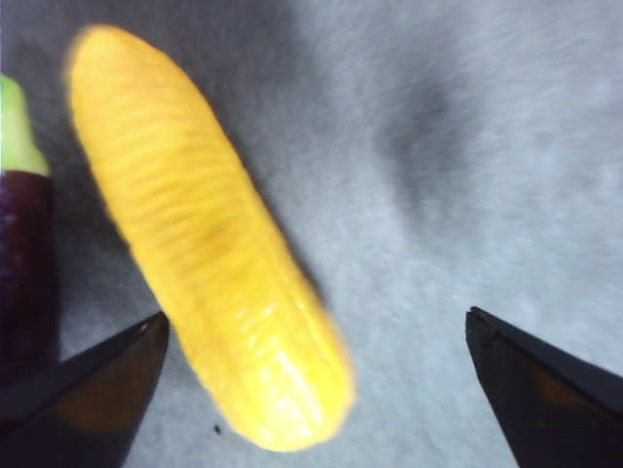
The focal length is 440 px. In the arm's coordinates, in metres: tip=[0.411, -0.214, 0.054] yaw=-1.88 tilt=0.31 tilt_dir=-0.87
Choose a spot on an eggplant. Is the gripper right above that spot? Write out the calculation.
Eggplant: pixel (29, 296)
Spot straight below the gripper: (316, 320)
Error right in the image ≈ -0.082 m
Error up in the image ≈ 0.011 m
Image right, in the arm's axes = (cos(yaw), sin(yaw)) = (cos(-1.88), sin(-1.88)) = (-0.304, -0.953)
Image up, in the arm's axes = (-sin(yaw), cos(yaw)) = (0.953, -0.304)
Move = error right * image right + error up * image up = -0.082 * (-0.304, -0.953) + 0.011 * (0.953, -0.304) = (0.035, 0.075) m
New position = tip + move = (0.411, -0.214) + (0.035, 0.075) = (0.446, -0.139) m
Distance to move = sqrt(0.035^2 + 0.075^2) = 0.083 m
Lined up (within 0.02 m)? 0.083 >= 0.02, so no
